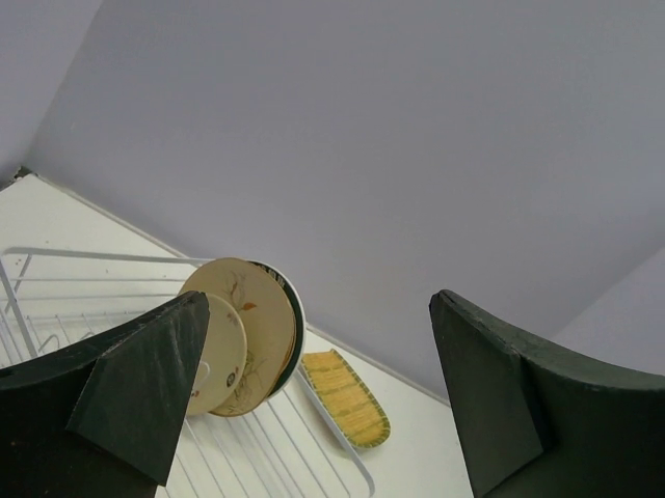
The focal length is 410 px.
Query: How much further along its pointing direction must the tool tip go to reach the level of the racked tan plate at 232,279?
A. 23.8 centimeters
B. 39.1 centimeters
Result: A
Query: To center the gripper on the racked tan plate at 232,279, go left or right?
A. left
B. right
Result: A
